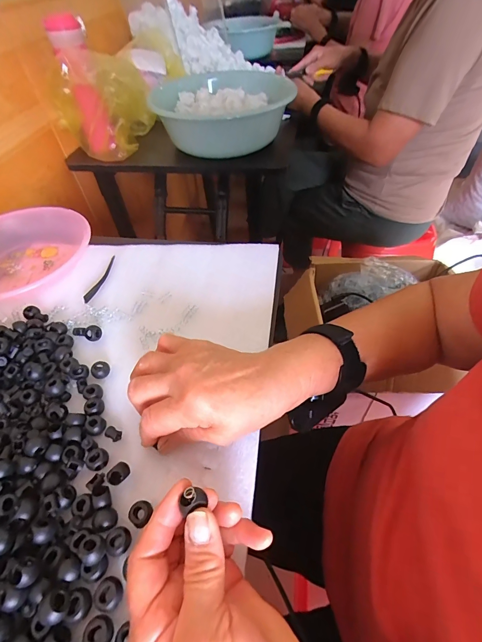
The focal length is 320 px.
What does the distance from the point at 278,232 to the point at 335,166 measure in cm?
30.2

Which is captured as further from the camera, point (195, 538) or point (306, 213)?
point (306, 213)

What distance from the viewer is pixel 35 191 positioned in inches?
25.56

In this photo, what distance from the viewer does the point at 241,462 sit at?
0.272 metres

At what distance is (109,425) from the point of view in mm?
294

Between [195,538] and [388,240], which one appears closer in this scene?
[195,538]

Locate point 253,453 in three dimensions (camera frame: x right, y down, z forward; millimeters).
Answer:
(11, 114, 276)

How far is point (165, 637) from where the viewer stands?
16.5cm

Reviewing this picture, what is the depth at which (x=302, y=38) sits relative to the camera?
4.163 ft

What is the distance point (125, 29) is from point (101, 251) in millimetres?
727

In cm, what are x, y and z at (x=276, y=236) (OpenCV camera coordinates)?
(13.8, -32.7, 124.1)

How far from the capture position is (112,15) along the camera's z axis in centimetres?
78.9

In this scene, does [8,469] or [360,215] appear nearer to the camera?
[8,469]

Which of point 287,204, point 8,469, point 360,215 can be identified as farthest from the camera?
point 287,204

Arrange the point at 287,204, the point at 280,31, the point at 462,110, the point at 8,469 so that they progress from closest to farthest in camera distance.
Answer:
the point at 8,469, the point at 462,110, the point at 287,204, the point at 280,31

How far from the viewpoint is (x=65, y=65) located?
21.51 inches

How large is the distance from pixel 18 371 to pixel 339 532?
1.358 feet

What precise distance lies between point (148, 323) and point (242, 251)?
159 millimetres

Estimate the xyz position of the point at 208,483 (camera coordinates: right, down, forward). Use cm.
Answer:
(-2.7, 13.5, 26.8)

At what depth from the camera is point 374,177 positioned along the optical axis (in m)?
0.820

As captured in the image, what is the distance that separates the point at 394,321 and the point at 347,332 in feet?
0.198

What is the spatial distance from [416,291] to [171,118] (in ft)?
1.707

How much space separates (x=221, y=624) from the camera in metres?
0.160
